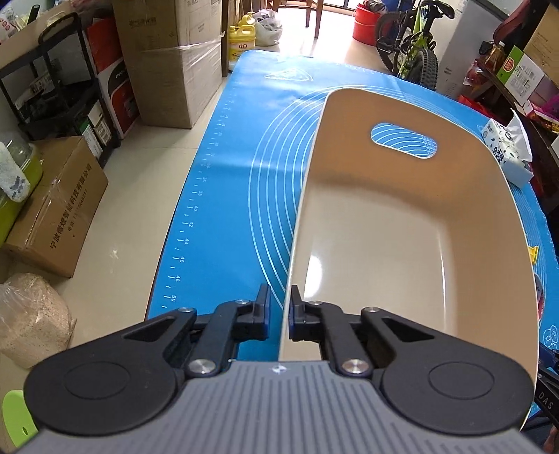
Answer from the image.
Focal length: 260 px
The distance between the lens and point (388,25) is 46.8in.
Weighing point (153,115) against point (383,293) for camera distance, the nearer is point (383,293).
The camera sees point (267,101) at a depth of 14.6in.
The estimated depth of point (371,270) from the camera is 10.0in.
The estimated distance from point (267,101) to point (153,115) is 30.4in.
